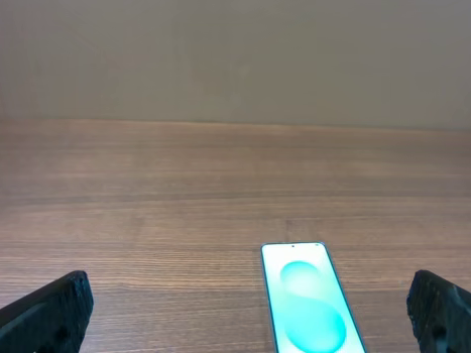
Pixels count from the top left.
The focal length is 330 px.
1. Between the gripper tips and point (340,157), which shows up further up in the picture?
Point (340,157).
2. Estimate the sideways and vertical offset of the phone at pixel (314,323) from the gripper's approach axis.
2.0 inches to the right / 6.3 inches down.
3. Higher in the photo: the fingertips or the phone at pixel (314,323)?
The fingertips.
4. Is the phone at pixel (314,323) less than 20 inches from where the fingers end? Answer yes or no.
Yes.
